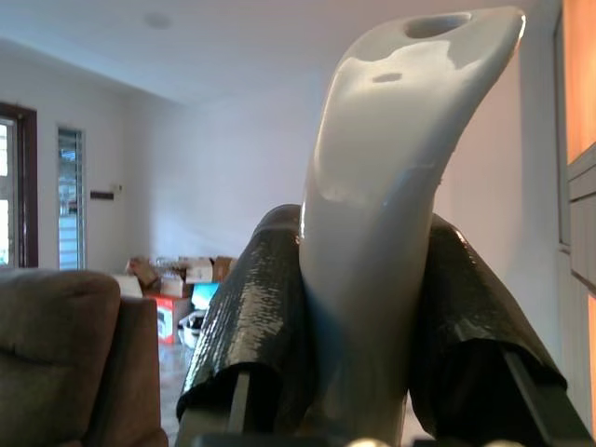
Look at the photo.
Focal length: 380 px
**What distance separates pixel (356, 411) from the camera?**
about 0.066 metres

**What distance separates pixel (72, 354) from the camera?**
about 0.897 metres

**What distance separates pixel (297, 246) from the camera?**
about 0.069 metres

**What distance separates pixel (357, 157) from the camera?**
about 0.061 metres

**What distance separates pixel (141, 309) from the camera?**
about 1.026 metres

**What distance separates pixel (313, 394) from the camera?**
about 0.065 metres

**What's the distance between pixel (141, 309) and pixel (341, 150)?**
about 1.090 metres

